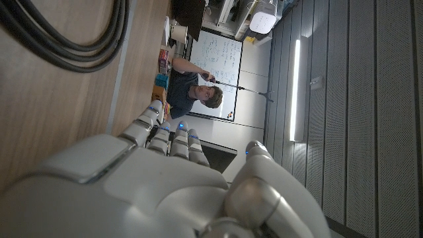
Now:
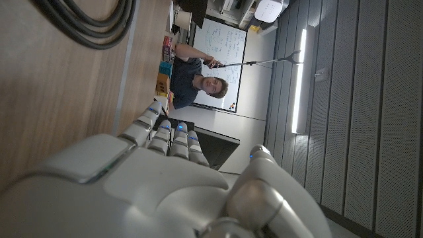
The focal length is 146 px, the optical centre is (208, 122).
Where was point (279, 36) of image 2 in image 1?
[274, 46]
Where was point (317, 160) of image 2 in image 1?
[316, 168]
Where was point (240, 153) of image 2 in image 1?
[238, 164]
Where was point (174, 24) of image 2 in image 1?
[171, 38]
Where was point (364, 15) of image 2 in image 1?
[354, 26]
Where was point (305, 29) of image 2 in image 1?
[298, 40]
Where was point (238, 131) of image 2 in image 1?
[237, 140]
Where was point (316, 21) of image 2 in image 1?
[309, 32]
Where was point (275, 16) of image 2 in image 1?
[269, 27]
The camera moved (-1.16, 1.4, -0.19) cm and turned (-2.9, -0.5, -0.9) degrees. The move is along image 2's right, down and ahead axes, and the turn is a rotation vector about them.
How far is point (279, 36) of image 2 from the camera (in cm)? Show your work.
Same point in image 1: (274, 46)
Lens distortion: small, but non-square pixels can throw off triangulation
Depth: about 252.2 cm
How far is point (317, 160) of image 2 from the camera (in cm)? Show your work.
Same point in image 1: (316, 168)
Lens distortion: small
Without the rotation = (316, 168) rotated by (2.9, 0.5, 0.9) degrees = (316, 162)
Parallax in y = 162 - 160 = 2 px, too small to triangulate
Depth: about 157.7 cm
